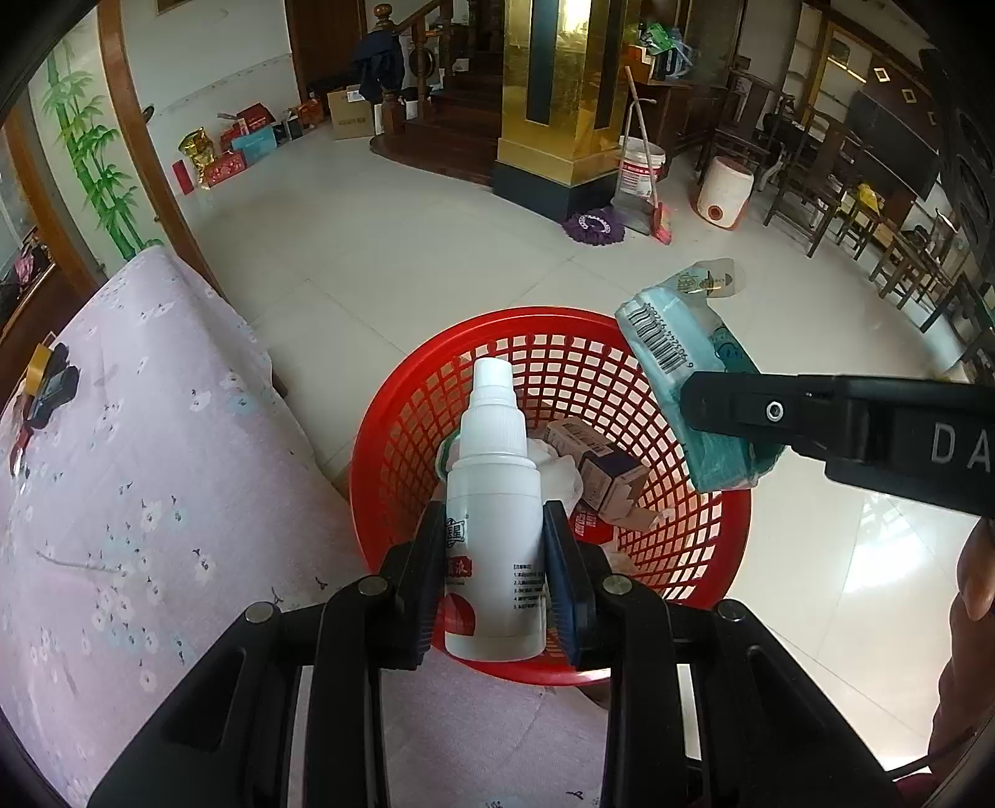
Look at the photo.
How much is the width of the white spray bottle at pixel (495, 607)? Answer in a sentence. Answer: For the white spray bottle at pixel (495, 607), the width is 2.7 centimeters.
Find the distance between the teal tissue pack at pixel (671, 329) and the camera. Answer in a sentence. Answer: The teal tissue pack at pixel (671, 329) lies at roughly 11.5 centimeters from the camera.
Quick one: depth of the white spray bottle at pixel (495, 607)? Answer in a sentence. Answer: The white spray bottle at pixel (495, 607) appears at a camera distance of 9.1 centimeters.
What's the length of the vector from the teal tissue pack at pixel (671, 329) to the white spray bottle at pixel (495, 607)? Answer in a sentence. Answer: The real-world distance between the teal tissue pack at pixel (671, 329) and the white spray bottle at pixel (495, 607) is approximately 10.1 centimeters.
